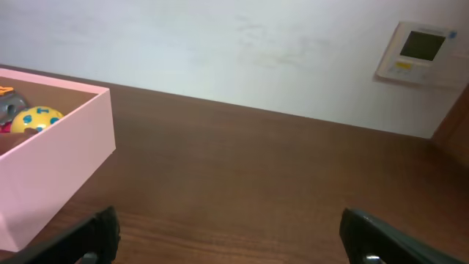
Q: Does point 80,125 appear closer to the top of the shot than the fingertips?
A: yes
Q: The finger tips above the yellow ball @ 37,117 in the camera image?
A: no
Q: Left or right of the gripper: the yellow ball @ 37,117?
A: left
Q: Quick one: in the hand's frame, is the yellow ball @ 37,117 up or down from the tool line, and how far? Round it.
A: down by 4 centimetres
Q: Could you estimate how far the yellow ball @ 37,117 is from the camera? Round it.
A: 31 centimetres
